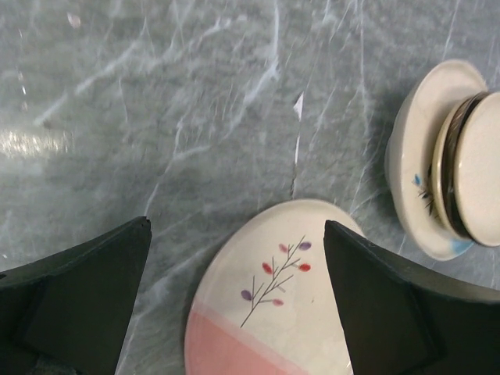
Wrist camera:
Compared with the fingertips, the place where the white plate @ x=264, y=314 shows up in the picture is lower.
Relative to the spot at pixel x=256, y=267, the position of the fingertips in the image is higher.
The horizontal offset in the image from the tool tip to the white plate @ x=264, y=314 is 0.019 m right.
